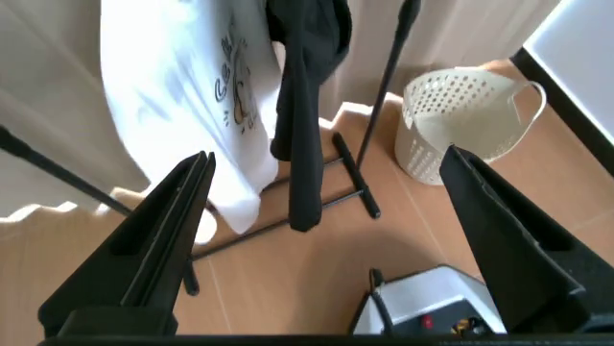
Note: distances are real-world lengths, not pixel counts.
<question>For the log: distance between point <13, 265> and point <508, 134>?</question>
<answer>189.1 cm</answer>
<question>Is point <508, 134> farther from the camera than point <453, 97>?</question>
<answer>No</answer>
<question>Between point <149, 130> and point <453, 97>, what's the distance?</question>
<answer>122.4 cm</answer>
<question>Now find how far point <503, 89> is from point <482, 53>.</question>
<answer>35.4 cm</answer>
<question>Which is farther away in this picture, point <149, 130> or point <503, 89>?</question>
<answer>Point <503, 89></answer>
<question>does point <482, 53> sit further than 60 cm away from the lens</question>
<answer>Yes</answer>
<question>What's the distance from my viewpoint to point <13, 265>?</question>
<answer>118.3 cm</answer>
